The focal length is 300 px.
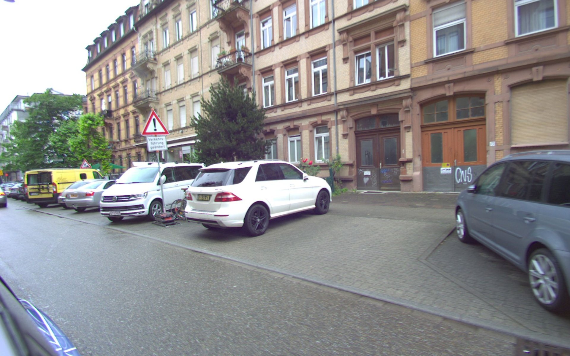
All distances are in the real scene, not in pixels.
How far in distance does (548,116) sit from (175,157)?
85.1 ft

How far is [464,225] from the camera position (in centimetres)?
582

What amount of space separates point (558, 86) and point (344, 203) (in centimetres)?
817

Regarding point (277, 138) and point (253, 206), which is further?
point (277, 138)

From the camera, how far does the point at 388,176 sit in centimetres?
1401

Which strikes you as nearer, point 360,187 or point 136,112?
point 360,187

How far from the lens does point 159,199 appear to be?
9937 millimetres

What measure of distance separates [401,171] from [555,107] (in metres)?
5.57

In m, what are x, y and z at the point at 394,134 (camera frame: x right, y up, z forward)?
(5.30, 1.91, 13.76)

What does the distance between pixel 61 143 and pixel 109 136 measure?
491 cm

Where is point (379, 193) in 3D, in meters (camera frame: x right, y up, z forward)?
(4.41, -0.73, 13.26)

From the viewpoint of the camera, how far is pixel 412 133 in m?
12.9

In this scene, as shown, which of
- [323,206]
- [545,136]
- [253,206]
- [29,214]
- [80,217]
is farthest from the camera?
[29,214]

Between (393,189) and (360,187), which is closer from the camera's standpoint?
(393,189)

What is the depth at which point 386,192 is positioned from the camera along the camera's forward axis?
13625 millimetres

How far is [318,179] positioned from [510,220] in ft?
18.5

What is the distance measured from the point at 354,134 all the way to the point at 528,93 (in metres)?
6.75

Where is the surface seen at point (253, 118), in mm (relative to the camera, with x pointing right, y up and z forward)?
(-1509, 3152, 16406)

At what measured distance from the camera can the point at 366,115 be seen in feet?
47.2

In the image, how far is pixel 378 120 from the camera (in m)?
14.2

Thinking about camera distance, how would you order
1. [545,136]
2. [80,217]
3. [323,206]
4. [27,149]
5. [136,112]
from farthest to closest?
[27,149], [136,112], [80,217], [545,136], [323,206]

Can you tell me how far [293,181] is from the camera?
26.3 ft

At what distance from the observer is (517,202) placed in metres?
3.80
